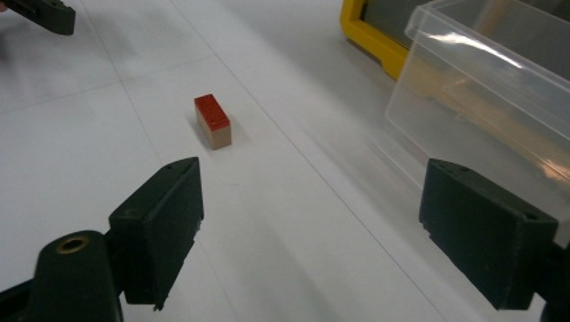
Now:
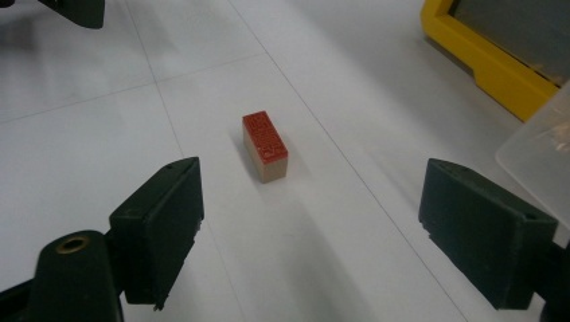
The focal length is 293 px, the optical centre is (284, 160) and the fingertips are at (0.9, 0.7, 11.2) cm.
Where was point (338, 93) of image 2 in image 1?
[274, 82]
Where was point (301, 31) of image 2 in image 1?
[245, 37]
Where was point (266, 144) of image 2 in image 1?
[212, 116]
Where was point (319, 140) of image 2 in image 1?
[258, 116]
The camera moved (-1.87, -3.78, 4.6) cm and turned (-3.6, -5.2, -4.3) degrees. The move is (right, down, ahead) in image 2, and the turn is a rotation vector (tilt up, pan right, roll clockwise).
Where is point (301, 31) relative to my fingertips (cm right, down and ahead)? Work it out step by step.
Same point in image 1: (245, 37)
Lens distortion: small
Corrected for the turn = (245, 37) rotated by (3.6, 5.2, 4.3) degrees = (281, 14)
Parallax in x = 281 − 301 = -20 px
Pixels from centre = 281 − 284 = -3 px
Depth = (focal length × move right − pixels from centre × move ahead) ÷ parallax = (293 × (-1.87) − (-3) × 4.6) ÷ (-20) = (-547.91 − (-13.8)) ÷ (-20) = -534.11 ÷ (-20) = 26.7 cm
Right of the camera = (x − centre x) × depth ÷ focal length = (301 − 284) × 26.7 ÷ 293 = 1.5 cm
Down from the camera = (y − centre y) × depth ÷ focal length = (31 − 160) × 26.7 ÷ 293 = -11.8 cm
From the fingertips = (right, down, depth) − fingertips = (1.5, -11.8, 26.7) − (0.9, 0.7, 11.2) = (0.6, -12.5, 15.5) cm
Between the fingers? no
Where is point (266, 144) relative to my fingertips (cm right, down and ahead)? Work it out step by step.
Same point in image 1: (212, 116)
Lens distortion: small
Corrected for the turn = (212, 116) rotated by (3.6, 5.2, 4.3) degrees = (243, 94)
Parallax in y = 94 − 144 = -50 px
Pixels from centre = 94 − 160 = -66 px
Depth = (focal length × move down − pixels from centre × move ahead) ÷ parallax = (293 × (-3.78) − (-66) × 4.6) ÷ (-50) = (-1107.54 − (-303.6)) ÷ (-50) = -803.94 ÷ (-50) = 16.1 cm
Right of the camera = (x − centre x) × depth ÷ focal length = (266 − 284) × 16.1 ÷ 293 = -1.0 cm
Down from the camera = (y − centre y) × depth ÷ focal length = (144 − 160) × 16.1 ÷ 293 = -0.9 cm
From the fingertips = (right, down, depth) − fingertips = (-1.0, -0.9, 16.1) − (0.9, 0.7, 11.2) = (-1.9, -1.6, 4.9) cm
Between the fingers? no
